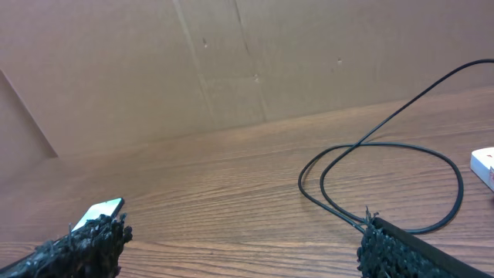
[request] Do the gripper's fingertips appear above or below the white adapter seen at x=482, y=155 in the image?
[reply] below
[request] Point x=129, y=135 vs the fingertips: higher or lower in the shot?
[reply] higher
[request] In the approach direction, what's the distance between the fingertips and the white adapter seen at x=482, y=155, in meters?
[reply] 0.193 meters
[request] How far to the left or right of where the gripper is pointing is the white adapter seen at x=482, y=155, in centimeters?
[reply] right 28.4 centimeters
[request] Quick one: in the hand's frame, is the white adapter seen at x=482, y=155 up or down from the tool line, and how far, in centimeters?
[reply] down 7.2 centimeters
